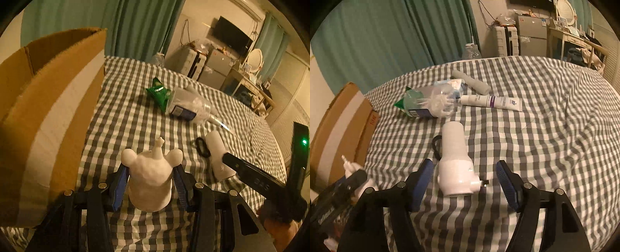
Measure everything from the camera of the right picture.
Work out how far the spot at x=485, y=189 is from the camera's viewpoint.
13.6 centimetres
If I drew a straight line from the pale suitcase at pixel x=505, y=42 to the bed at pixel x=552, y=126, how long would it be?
139.4 centimetres
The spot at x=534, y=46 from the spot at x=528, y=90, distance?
142.7 centimetres
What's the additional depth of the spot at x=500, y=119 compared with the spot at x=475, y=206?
6.3 centimetres
